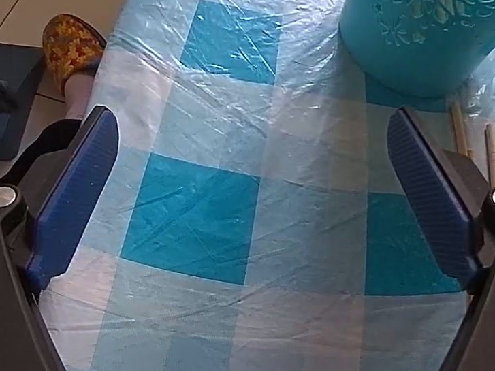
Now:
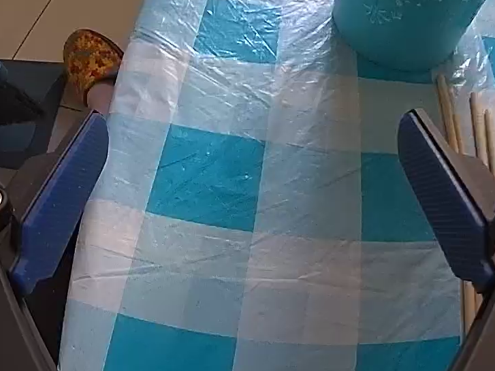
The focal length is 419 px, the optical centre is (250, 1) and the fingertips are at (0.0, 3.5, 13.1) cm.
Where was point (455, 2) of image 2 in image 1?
[487, 29]
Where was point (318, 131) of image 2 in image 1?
[321, 167]
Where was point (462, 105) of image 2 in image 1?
[477, 137]
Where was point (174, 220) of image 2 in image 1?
[152, 269]
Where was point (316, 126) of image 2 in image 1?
[318, 160]
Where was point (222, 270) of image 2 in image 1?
[206, 328]
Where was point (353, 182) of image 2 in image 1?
[358, 227]
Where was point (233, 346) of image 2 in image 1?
out of view
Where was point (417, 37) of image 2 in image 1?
[435, 61]
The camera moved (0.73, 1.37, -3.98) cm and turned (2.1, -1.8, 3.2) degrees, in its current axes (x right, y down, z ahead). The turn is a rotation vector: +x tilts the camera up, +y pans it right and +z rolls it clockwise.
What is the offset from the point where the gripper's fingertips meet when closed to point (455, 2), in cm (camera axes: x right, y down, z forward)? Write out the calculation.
Same point in image 1: (487, 29)
Lens distortion: too large to triangulate
Depth by eye ≈ 22.5 cm
Right of the camera ≈ 12.0 cm
Down from the camera ≈ 0.1 cm
From the fingertips = (right, down, depth) - fingertips = (12.0, 0.1, 22.5) - (0.0, 3.5, 13.1) = (12.0, -3.4, 9.4) cm
If I closed now, would that point be between the fingertips? no
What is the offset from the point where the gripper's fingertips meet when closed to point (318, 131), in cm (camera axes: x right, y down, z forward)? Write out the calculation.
Same point in image 1: (321, 167)
Lens distortion: too large to triangulate
Depth by eye ≈ 23.6 cm
Right of the camera ≈ 4.0 cm
Down from the camera ≈ 7.7 cm
From the fingertips = (right, down, depth) - fingertips = (4.0, 7.7, 23.6) - (0.0, 3.5, 13.1) = (4.0, 4.2, 10.5) cm
If I closed now, would that point be between the fingertips? no
